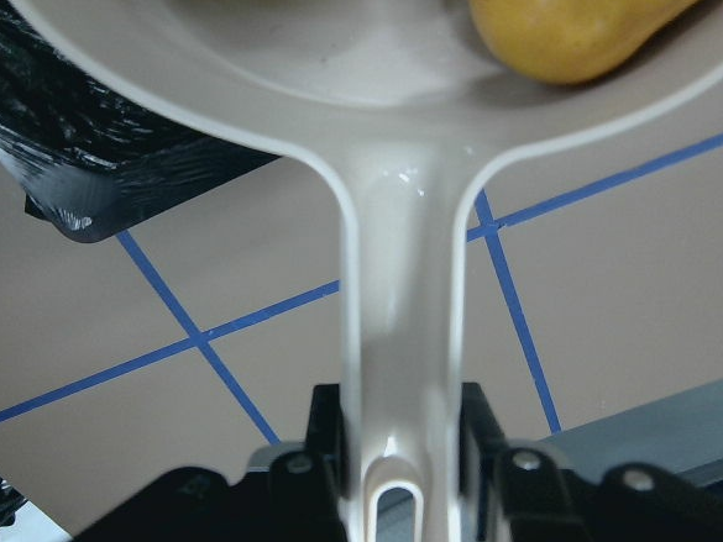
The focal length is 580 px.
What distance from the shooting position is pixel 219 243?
40.7 centimetres

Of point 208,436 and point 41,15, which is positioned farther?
point 208,436

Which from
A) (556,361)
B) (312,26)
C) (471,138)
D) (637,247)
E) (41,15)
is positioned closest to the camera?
(41,15)

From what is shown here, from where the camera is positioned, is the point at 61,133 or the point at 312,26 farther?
the point at 61,133

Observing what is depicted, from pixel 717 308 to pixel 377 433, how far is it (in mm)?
438

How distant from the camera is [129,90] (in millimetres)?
139

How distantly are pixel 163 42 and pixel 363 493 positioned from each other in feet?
0.461

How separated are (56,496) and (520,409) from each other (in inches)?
17.05

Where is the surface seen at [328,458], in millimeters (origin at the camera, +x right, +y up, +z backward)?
(-7, -39, -118)

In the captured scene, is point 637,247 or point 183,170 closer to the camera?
point 183,170

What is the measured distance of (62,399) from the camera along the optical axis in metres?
0.468

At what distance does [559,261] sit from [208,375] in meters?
0.292

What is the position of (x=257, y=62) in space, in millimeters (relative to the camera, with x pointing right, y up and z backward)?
(-32, 65, -181)

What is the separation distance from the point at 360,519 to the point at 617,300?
384mm

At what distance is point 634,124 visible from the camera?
139 millimetres

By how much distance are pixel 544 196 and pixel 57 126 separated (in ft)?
1.008

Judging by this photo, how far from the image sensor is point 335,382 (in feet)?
1.589

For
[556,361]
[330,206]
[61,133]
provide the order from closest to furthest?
[61,133] → [330,206] → [556,361]

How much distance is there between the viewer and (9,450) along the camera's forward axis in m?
0.492

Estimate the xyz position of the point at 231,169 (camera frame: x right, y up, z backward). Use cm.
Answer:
(-6.2, 4.9, -27.8)

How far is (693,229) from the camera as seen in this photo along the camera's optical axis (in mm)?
436

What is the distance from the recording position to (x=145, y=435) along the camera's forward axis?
1.628 feet

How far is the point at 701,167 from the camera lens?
0.411 meters
